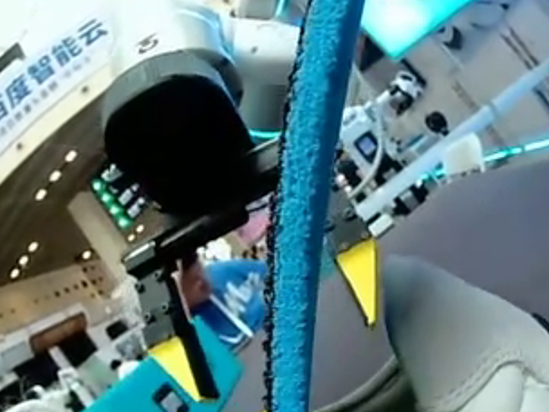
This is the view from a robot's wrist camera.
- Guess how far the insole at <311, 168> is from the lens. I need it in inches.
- 2.2 inches
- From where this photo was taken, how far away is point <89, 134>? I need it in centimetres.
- 666.9 centimetres
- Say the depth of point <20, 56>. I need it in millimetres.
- 5725 millimetres
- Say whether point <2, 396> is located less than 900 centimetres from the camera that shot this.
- yes
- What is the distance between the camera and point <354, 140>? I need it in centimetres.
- 288.4 centimetres
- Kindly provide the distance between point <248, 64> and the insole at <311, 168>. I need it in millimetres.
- 318 millimetres
